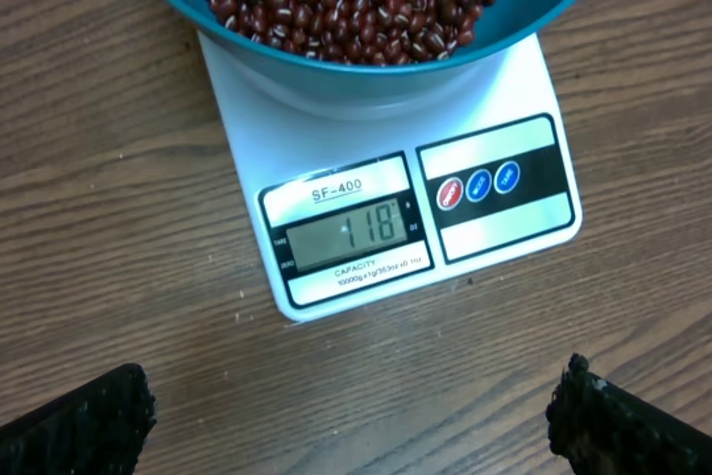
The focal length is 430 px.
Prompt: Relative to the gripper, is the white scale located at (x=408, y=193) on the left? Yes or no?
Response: no

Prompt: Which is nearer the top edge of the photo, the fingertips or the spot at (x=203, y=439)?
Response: the fingertips

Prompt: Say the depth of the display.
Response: 195 mm

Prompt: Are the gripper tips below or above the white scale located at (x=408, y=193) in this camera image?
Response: below

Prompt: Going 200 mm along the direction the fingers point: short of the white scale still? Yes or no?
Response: no

